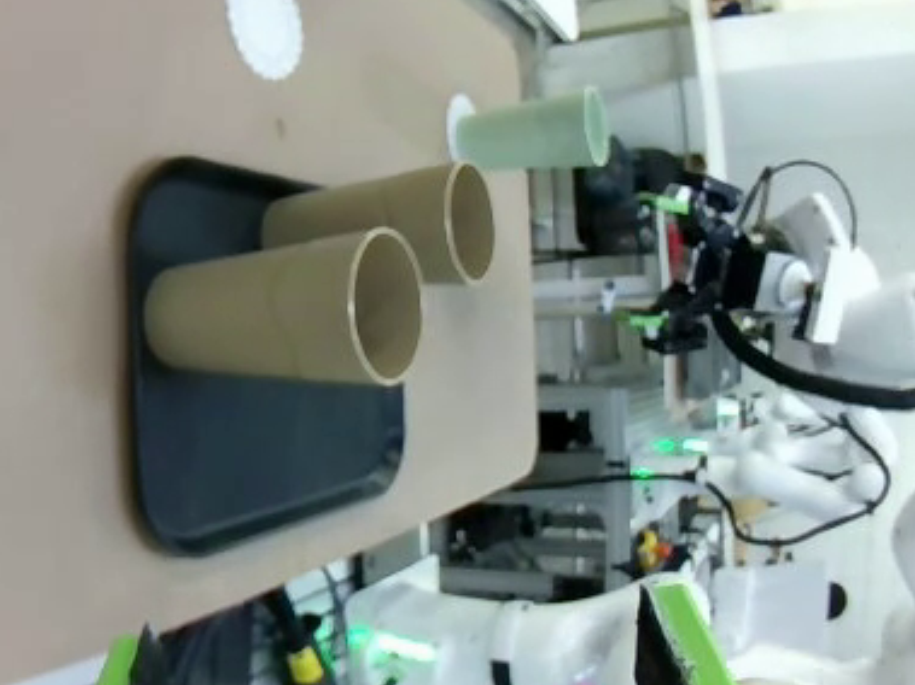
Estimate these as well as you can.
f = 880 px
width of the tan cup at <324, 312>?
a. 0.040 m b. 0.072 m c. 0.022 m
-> b.
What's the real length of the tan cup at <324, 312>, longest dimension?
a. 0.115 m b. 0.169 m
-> b.
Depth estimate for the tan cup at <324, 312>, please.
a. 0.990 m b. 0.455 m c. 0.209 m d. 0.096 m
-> b.
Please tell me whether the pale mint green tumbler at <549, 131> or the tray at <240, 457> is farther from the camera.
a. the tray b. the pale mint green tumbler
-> b.
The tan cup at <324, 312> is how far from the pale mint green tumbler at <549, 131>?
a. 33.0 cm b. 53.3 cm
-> b.
